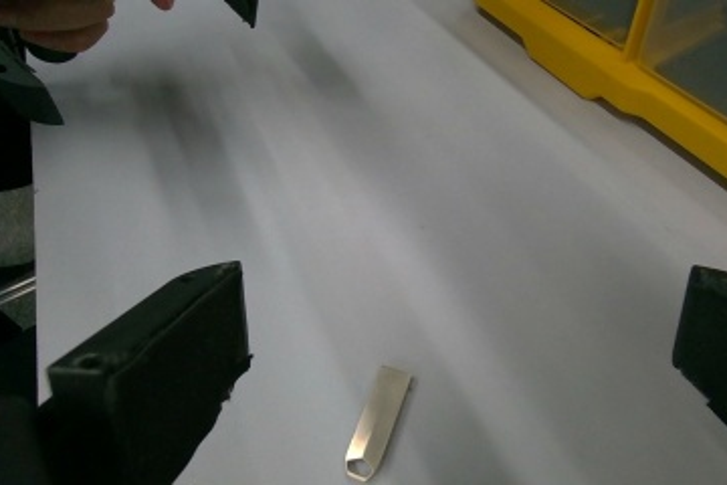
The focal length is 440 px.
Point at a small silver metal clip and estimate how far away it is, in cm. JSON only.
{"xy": [370, 441], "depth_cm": 14.9}
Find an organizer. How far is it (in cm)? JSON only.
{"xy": [719, 67], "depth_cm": 17.3}
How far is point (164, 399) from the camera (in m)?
0.062
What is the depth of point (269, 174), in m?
0.230
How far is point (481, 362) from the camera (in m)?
0.162
